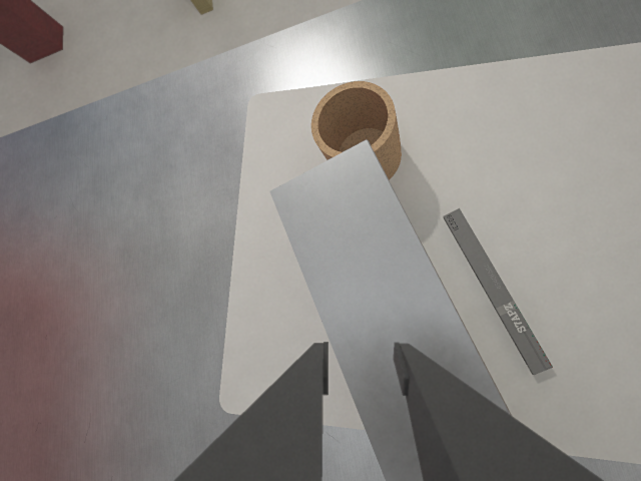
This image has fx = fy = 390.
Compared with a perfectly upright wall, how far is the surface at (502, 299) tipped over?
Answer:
90°
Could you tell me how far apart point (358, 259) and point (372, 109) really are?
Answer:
140 millimetres
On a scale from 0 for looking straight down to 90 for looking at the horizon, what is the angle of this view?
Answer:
21°
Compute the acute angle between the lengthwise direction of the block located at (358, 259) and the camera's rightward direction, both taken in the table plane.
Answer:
67°
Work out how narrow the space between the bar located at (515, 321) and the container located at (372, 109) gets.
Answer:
49 millimetres
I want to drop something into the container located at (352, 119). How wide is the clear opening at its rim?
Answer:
45 millimetres
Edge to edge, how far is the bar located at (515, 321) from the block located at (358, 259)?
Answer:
28 millimetres
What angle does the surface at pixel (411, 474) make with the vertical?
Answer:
90°
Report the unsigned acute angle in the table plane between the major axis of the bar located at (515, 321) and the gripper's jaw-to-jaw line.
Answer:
66°
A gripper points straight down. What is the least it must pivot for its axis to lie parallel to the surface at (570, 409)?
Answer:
90°
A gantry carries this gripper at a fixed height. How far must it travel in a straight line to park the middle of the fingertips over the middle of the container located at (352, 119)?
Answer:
138 millimetres
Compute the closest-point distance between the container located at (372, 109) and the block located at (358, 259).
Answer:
17 millimetres
